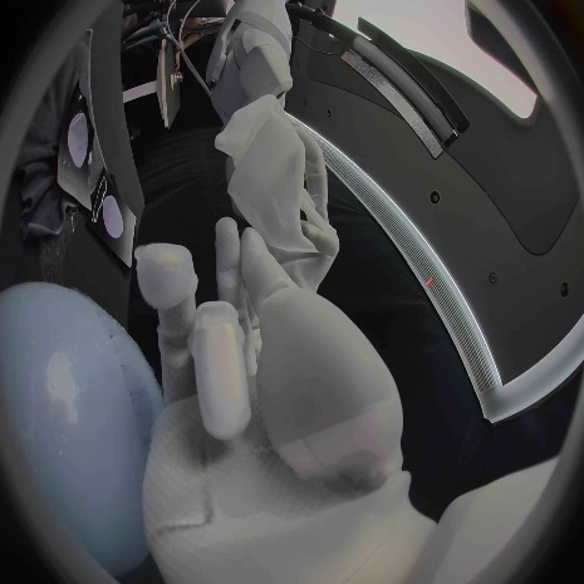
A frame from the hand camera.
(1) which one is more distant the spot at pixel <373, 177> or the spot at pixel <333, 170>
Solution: The spot at pixel <333, 170>
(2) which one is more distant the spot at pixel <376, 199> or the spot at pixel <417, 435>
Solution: The spot at pixel <376, 199>
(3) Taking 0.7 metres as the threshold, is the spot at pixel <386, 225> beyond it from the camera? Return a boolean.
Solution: True
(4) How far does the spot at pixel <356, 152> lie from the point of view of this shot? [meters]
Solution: 1.4 metres
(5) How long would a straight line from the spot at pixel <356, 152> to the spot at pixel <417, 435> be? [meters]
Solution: 1.8 metres
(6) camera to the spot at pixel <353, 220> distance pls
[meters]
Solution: 1.3 metres
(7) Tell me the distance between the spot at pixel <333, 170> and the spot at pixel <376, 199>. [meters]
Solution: 0.6 metres
